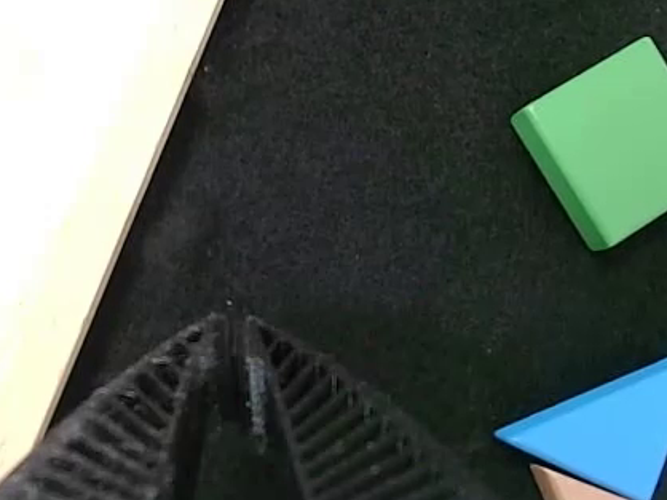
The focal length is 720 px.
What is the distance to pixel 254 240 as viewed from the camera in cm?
15.2

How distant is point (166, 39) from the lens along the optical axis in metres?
0.146

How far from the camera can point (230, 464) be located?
0.145 m

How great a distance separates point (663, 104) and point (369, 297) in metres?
0.079

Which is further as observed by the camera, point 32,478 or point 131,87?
point 131,87

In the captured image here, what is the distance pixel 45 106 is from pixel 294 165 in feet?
0.172

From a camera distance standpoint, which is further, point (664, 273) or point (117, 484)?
point (664, 273)

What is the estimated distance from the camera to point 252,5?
15.8 cm

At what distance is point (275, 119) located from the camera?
0.156 meters

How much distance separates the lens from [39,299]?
13.6 centimetres

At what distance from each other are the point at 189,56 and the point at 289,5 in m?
0.028

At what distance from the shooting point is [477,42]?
169mm

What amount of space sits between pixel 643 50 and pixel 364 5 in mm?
63

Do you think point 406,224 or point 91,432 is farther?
point 406,224

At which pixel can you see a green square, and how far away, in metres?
[619,142], 0.163 metres

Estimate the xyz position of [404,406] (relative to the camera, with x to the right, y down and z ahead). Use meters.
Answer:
(0.015, 0.033, 0.154)

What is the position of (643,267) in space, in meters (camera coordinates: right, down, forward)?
(0.071, 0.004, 0.171)

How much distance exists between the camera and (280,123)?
6.15 inches

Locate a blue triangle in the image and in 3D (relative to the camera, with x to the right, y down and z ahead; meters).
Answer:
[610,420], at (0.058, 0.036, 0.157)
